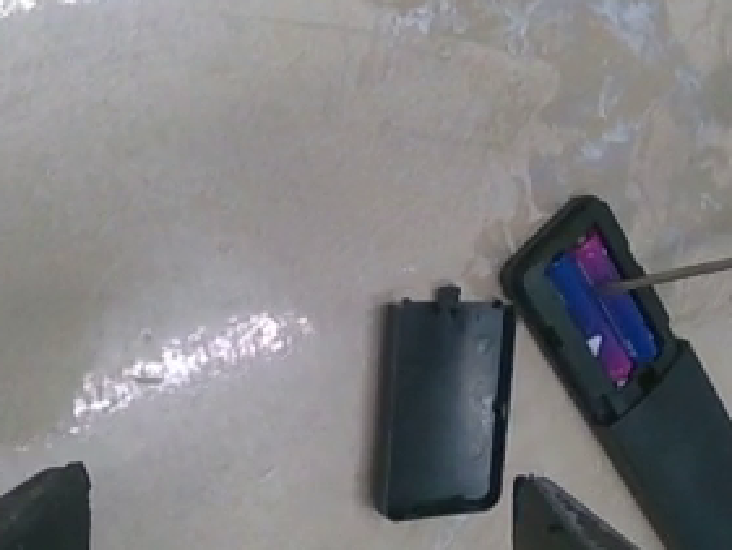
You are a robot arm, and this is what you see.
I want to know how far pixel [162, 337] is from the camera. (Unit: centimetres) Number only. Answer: 23.2
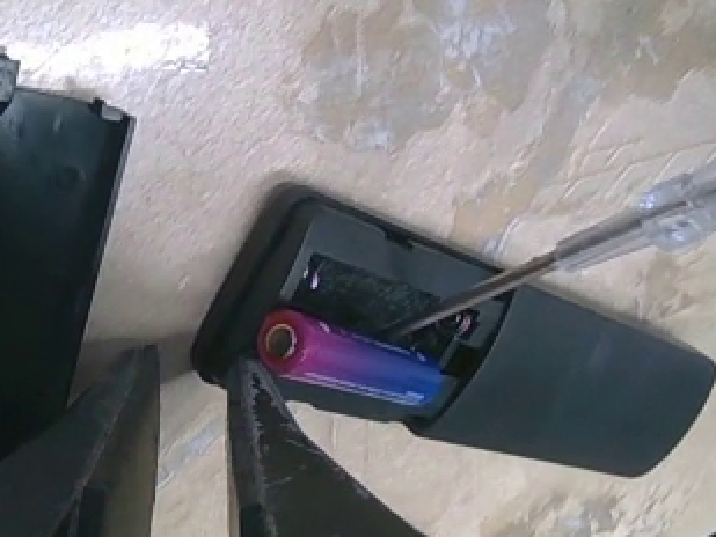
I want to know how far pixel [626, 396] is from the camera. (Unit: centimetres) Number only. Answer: 22.6
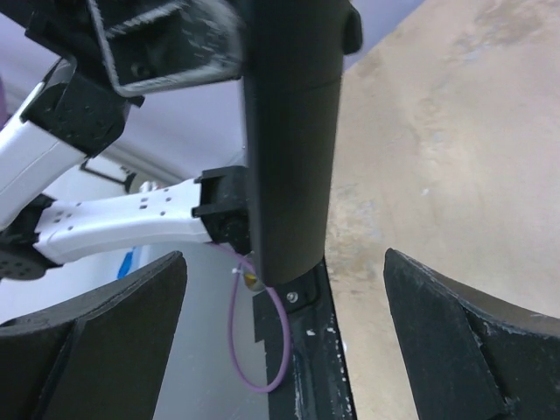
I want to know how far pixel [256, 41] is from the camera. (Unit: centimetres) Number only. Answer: 9.7
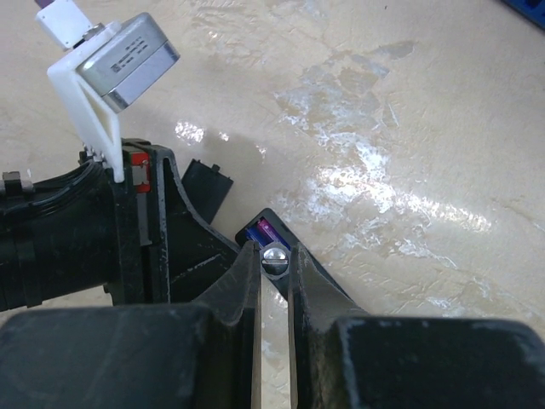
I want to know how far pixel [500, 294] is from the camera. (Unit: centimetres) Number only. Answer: 24.7
